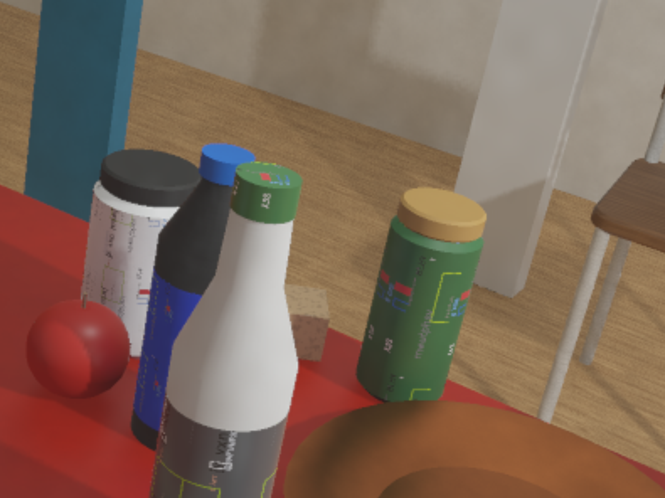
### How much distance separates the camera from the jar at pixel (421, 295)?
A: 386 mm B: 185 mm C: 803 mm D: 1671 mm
C

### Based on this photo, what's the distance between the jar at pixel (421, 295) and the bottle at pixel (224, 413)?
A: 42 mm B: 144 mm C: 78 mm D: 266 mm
D

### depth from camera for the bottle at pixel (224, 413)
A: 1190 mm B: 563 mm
B

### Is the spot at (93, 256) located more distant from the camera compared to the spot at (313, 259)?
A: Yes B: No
B

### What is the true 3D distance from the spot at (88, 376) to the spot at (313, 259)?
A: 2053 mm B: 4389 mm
A

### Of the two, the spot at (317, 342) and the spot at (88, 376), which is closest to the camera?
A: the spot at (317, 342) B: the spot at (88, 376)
B

